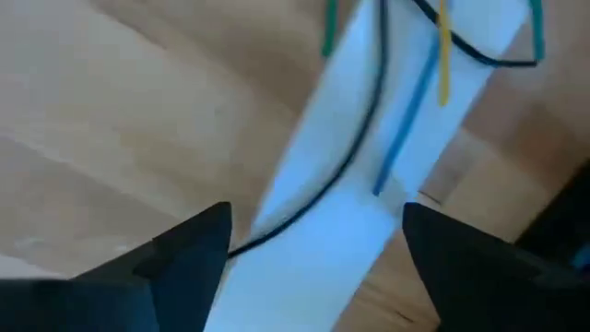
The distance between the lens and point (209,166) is 112 millimetres.
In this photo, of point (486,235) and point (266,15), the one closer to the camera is point (486,235).
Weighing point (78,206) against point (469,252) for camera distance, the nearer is point (469,252).
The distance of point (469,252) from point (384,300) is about 73 millimetres.
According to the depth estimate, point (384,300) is 134 millimetres from the camera.
